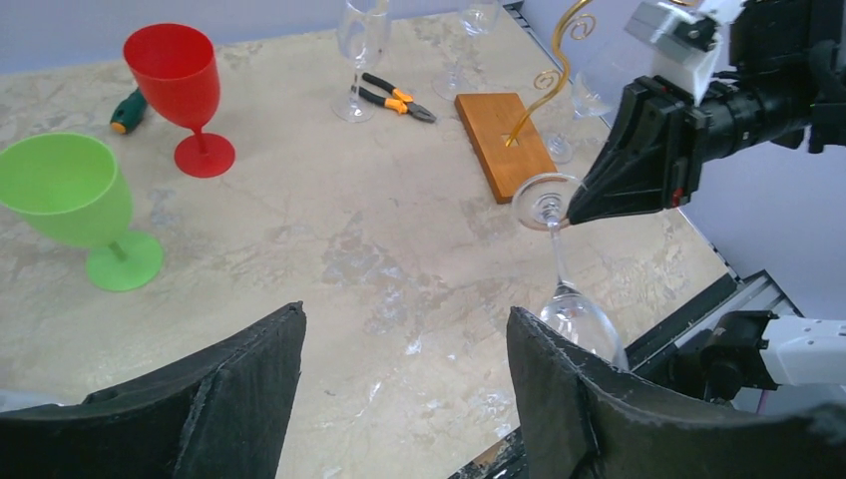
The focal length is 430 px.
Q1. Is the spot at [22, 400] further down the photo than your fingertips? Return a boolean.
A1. True

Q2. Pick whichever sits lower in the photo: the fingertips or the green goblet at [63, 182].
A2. The fingertips

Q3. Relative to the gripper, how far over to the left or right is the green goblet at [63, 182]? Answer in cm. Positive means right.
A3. -32.7

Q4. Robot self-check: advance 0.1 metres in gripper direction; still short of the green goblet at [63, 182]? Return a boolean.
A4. True

